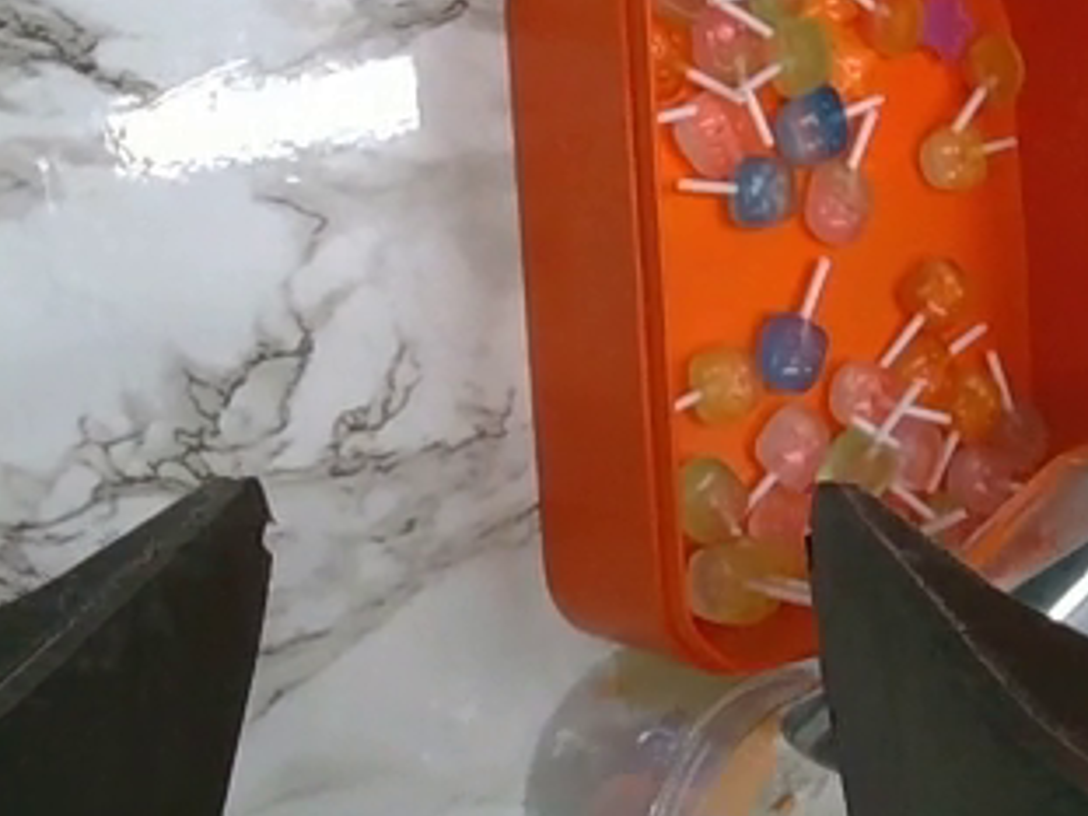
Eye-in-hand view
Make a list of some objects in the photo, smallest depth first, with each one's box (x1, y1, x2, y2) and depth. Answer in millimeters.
- small lollipop candy: [689, 539, 780, 627]; 361 mm
- small lollipop candy: [658, 98, 745, 179]; 365 mm
- small lollipop candy: [675, 455, 745, 546]; 368 mm
- small lollipop candy: [675, 347, 763, 424]; 371 mm
- small lollipop candy: [675, 158, 794, 228]; 373 mm
- small lollipop candy: [773, 18, 833, 98]; 381 mm
- small lollipop candy: [756, 259, 829, 392]; 382 mm
- small lollipop candy: [756, 406, 829, 490]; 384 mm
- small lollipop candy: [773, 84, 850, 168]; 386 mm
- small lollipop candy: [801, 95, 882, 245]; 391 mm
- small lollipop candy: [920, 88, 1015, 193]; 418 mm
- small lollipop candy: [966, 32, 1025, 109]; 424 mm

